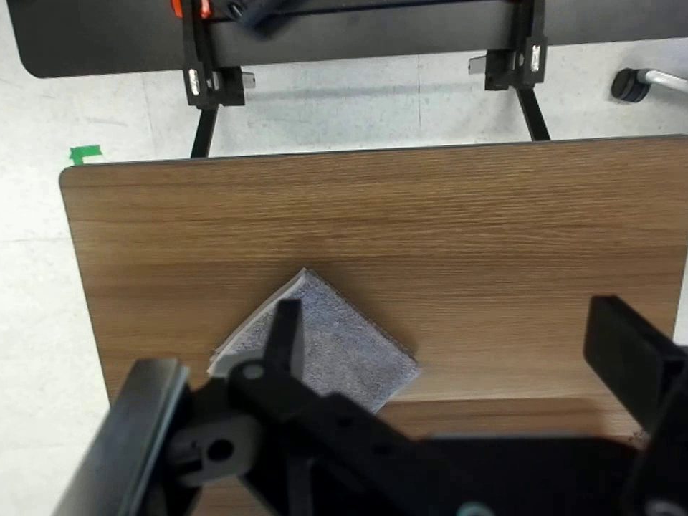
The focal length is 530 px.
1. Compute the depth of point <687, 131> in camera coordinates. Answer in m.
1.118 m
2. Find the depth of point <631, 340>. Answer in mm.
134 mm
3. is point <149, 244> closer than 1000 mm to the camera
Yes
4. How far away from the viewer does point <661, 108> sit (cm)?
110.6 cm
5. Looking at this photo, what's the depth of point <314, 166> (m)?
0.519 m
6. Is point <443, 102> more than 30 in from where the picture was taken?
Yes
